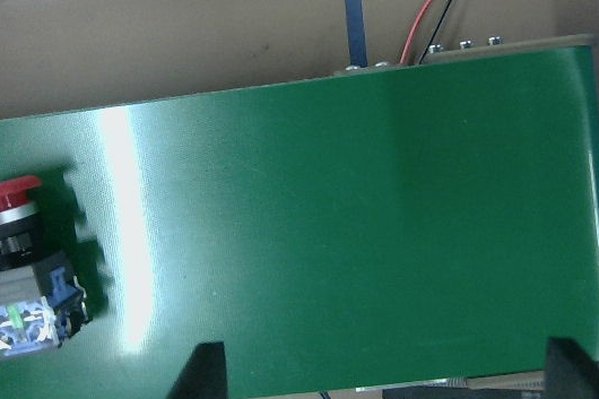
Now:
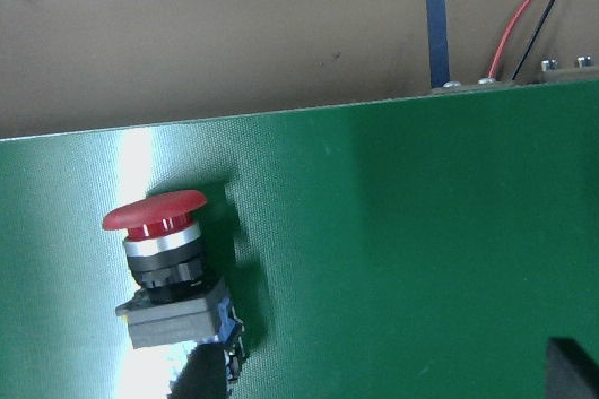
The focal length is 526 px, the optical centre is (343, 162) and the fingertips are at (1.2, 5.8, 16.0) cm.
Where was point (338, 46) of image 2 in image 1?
[267, 39]
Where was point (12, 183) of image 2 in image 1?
out of view
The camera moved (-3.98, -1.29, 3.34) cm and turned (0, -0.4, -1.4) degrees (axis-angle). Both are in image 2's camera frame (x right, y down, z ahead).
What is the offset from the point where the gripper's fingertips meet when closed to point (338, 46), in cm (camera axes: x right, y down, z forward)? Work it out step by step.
Same point in image 1: (267, 39)
Lens distortion: small
Corrected for the turn = (267, 39) rotated by (0, 0.4, 1.4) degrees = (274, 37)
Disparity in x = 274 - 338 = -64 px
Pixels from centre = 274 - 343 = -69 px
Depth = (focal length * move right - pixels from centre * move ahead) / disparity = (526 * (-3.98) - (-69) * 3.34) / (-64) = (-2093.48 - (-230.46)) / (-64) = -1863.02 / (-64) = 29.1 cm
Right of the camera = (x - centre x) * depth / focal length = (338 - 343) * 29.1 / 526 = -0.3 cm
Down from the camera = (y - centre y) * depth / focal length = (46 - 162) * 29.1 / 526 = -6.4 cm
From the fingertips = (right, down, depth) - fingertips = (-0.3, -6.4, 29.1) - (1.2, 5.8, 16.0) = (-1.5, -12.2, 13.1) cm
Would the fingertips close on that exact spot? no
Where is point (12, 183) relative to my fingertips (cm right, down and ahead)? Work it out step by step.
Same point in image 1: out of view, so can't triangulate
Depth by eye ≈ 22.7 cm
Right of the camera = (x - centre x) * depth / focal length = (12 - 343) * 22.7 / 526 = -14.3 cm
Down from the camera = (y - centre y) * depth / focal length = (183 - 162) * 22.7 / 526 = 0.9 cm
From the fingertips = (right, down, depth) - fingertips = (-14.3, 0.9, 22.7) - (1.2, 5.8, 16.0) = (-15.5, -4.9, 6.7) cm
Would the fingertips close on that exact spot? no
